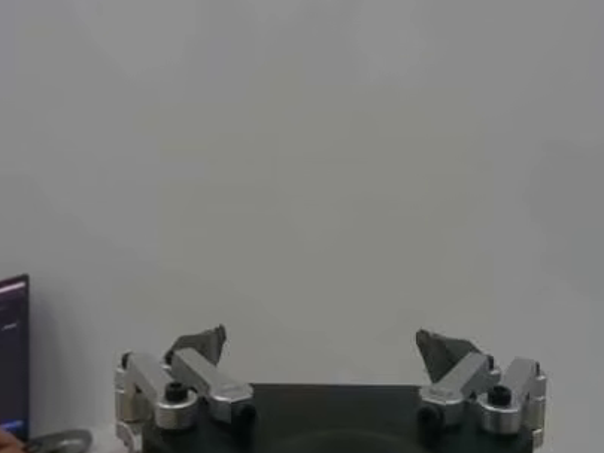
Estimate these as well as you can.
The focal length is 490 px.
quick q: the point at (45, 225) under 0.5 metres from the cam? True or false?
false
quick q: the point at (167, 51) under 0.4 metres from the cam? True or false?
false
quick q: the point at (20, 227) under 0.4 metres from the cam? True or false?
false
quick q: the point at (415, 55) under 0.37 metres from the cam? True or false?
false
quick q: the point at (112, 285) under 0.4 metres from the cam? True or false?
false
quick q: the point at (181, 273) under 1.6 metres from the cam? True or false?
true
